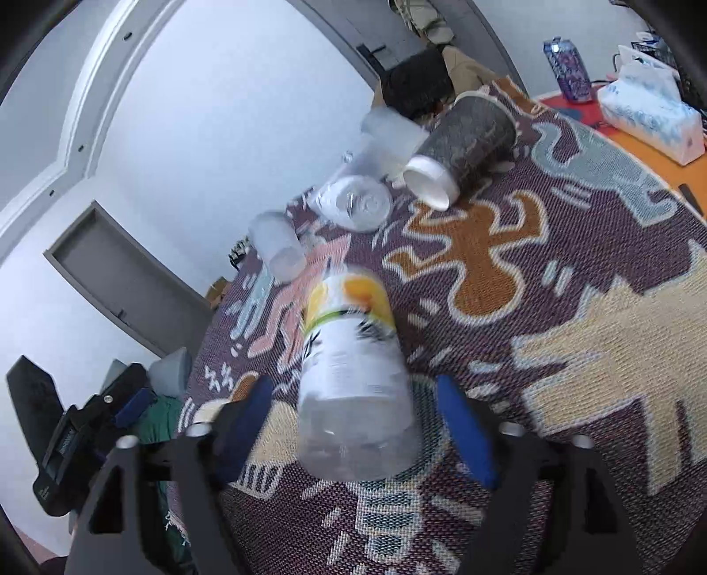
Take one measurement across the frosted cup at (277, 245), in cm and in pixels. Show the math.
Physical span ~ 6.4 cm
Opposite edges: (260, 257), (295, 234)
Span in pixels = sqrt((295 - 260)**2 + (257 - 234)**2) = 42 px
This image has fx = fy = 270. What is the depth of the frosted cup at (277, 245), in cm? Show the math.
Distance from the camera = focal length * physical span / span in pixels = 270 * 6.4 / 42 = 41.1 cm
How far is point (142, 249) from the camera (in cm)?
218.6
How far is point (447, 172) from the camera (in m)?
0.226
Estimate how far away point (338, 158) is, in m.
1.657
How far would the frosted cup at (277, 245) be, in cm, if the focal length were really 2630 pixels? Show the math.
Distance from the camera = focal length * physical span / span in pixels = 2630 * 6.4 / 42 = 400.8 cm
